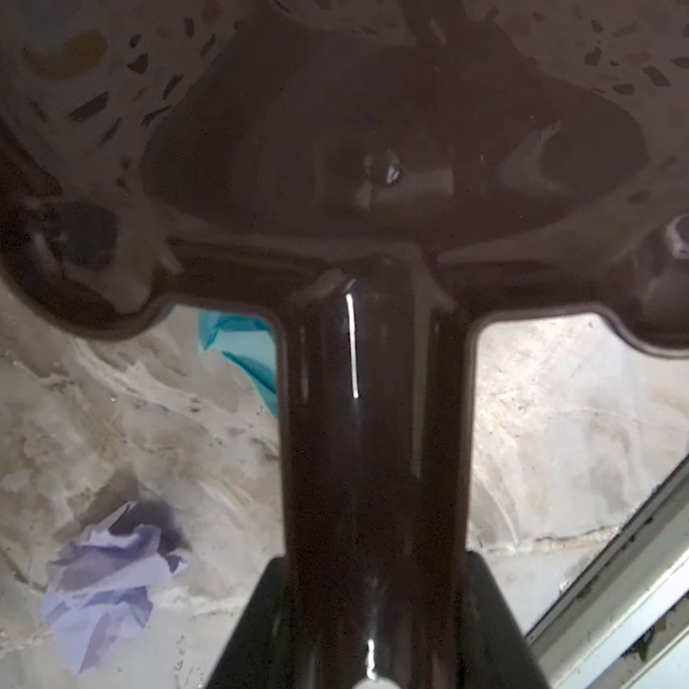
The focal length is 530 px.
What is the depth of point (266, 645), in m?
0.066
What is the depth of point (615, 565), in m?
0.160
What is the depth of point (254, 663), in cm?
6.3
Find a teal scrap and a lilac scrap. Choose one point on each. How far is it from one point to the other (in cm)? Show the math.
Teal scrap: at (234, 346), depth ≈ 13.6 cm
Lilac scrap: at (107, 581), depth ≈ 16.1 cm
Offset in the image plane ≈ 8.2 cm
Depth offset = 16.1 - 13.6 = 2.5 cm
Distance = √(offset in the image plane² + depth offset²) = √(8.2² + 2.5²) = 8.6 cm
